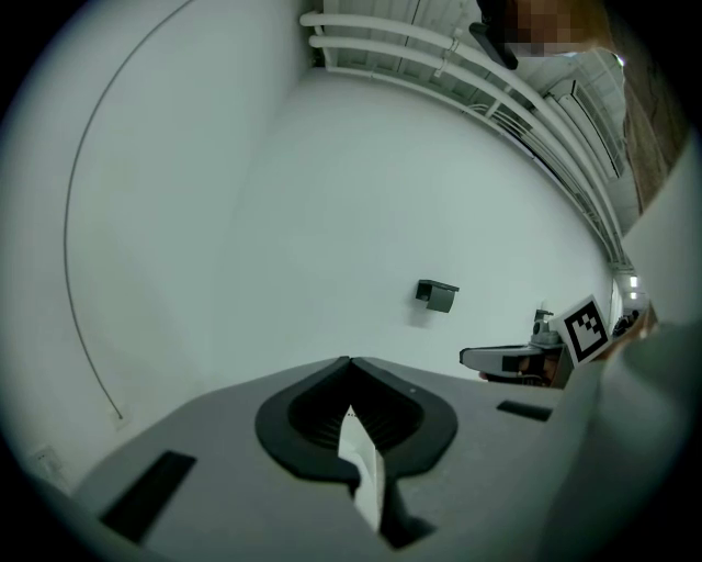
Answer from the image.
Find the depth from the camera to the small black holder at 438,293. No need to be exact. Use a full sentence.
The small black holder at 438,293 is at a depth of 74 centimeters.

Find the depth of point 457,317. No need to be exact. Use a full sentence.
Point 457,317 is at a depth of 85 centimeters.

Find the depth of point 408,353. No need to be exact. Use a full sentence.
Point 408,353 is at a depth of 82 centimeters.

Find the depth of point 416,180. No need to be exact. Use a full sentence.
Point 416,180 is at a depth of 86 centimeters.

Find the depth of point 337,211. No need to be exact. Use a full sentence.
Point 337,211 is at a depth of 82 centimeters.

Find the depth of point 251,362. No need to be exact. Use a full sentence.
Point 251,362 is at a depth of 77 centimeters.

